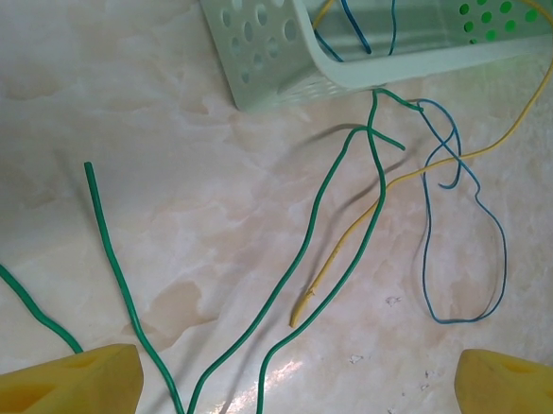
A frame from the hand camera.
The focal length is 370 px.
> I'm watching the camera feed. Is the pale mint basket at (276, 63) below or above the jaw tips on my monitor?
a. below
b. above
b. above
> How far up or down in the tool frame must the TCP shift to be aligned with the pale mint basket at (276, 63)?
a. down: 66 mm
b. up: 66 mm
b. up: 66 mm
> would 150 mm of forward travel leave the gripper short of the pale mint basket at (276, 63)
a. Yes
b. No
b. No
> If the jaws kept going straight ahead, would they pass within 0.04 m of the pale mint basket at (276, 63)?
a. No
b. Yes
a. No
